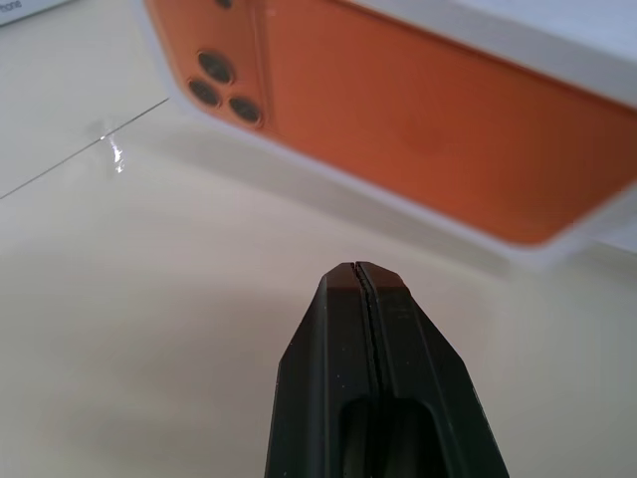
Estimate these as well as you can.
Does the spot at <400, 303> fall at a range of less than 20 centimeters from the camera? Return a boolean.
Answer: True
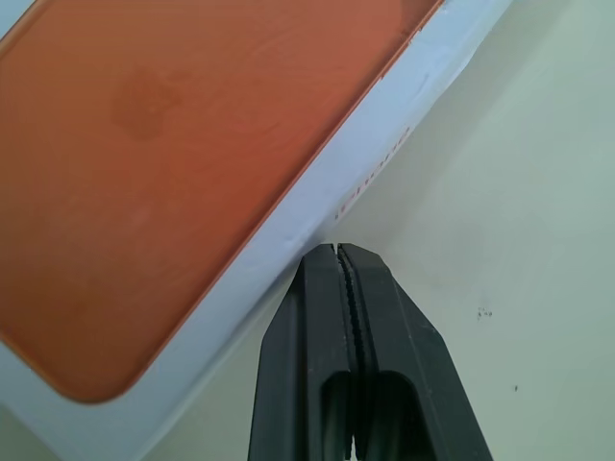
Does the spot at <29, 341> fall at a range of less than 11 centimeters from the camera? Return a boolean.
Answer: True
